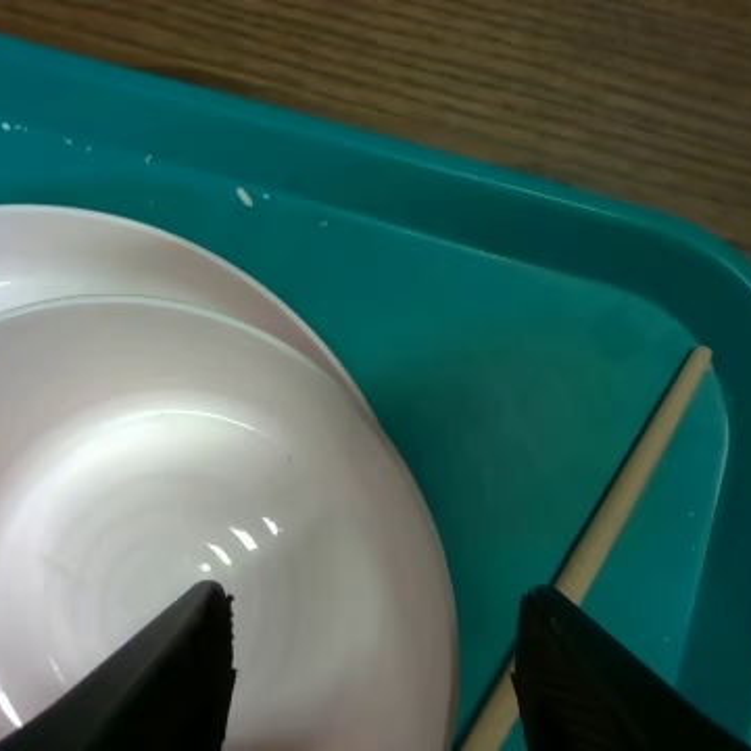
Please tell me if, in the camera image, the end effector must shift up or down to be aimed at the chopstick.
down
Could you tell me the side and height adjustment to line the gripper up with the teal tray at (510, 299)?
3.4 cm to the right, then 1.8 cm up
Is it a move to the right to line the TCP up with the chopstick? True or false?
true
i need the depth for the teal tray
16.8 cm
Still short of the chopstick after the jaws advance 7 cm straight ahead? True or false?
false
